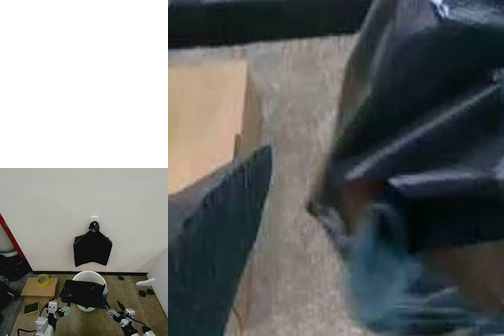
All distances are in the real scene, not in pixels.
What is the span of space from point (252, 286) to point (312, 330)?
0.063m

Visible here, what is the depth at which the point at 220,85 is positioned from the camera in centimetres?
49.0

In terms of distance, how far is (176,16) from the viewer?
57.1 cm

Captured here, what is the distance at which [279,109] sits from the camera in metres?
0.546

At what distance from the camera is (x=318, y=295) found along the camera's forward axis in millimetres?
454

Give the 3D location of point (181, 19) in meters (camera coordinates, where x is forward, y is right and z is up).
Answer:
(0.572, -0.158, 0.117)

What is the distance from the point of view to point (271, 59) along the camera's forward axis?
57.6cm

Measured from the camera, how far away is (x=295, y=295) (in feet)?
1.498

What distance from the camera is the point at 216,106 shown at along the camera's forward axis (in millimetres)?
480

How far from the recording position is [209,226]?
0.102 m

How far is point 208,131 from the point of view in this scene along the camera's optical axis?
467 mm

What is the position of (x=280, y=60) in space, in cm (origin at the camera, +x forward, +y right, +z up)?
(57.5, -5.6, 8.8)

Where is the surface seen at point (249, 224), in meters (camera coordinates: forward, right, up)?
(0.118, -0.018, -0.009)
